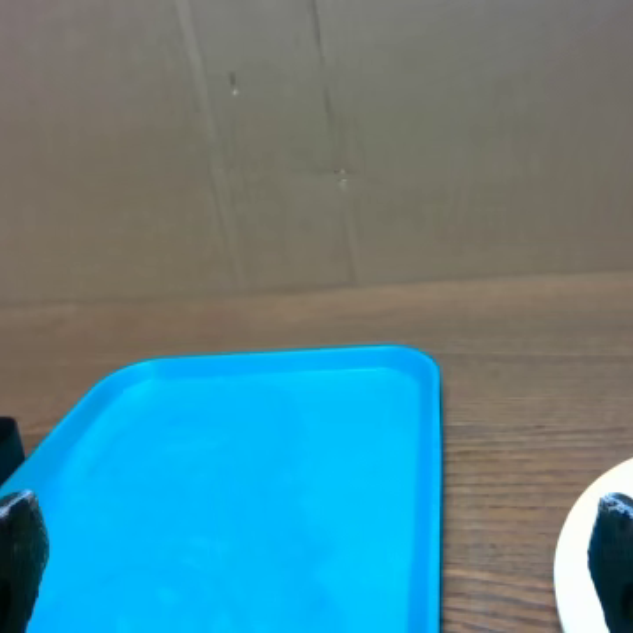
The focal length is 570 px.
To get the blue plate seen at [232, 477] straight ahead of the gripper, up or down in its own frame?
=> down
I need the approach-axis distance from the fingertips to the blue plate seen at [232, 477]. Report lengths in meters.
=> ~0.230 m
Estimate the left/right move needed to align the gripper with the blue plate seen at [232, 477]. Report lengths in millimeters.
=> left by 56 mm
